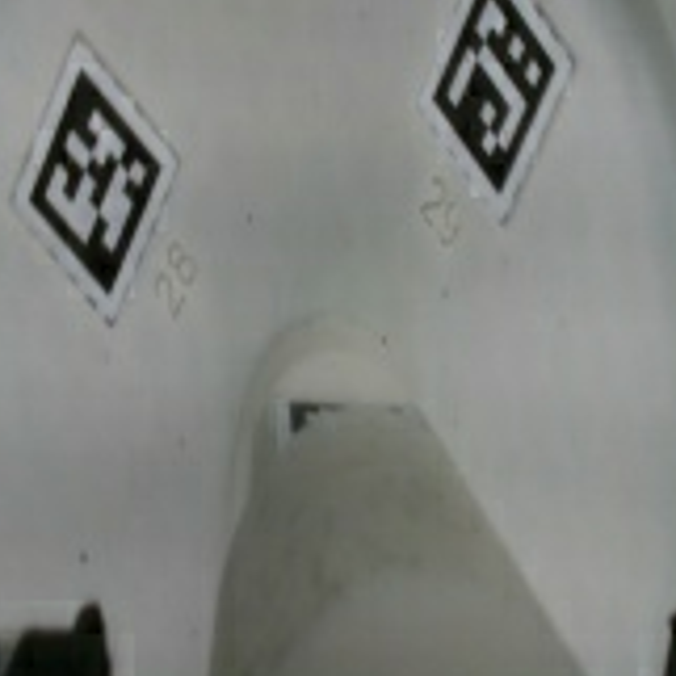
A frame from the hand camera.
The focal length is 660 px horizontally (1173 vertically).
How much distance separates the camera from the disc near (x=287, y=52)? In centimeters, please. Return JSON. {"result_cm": 14.4}
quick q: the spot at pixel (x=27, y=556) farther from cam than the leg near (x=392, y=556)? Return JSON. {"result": true}
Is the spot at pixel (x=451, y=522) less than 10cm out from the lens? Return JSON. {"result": true}
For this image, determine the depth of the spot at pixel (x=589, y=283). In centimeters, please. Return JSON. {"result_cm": 15.4}
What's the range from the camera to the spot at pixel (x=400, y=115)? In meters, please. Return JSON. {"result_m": 0.147}
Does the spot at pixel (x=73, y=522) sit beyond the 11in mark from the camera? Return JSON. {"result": false}
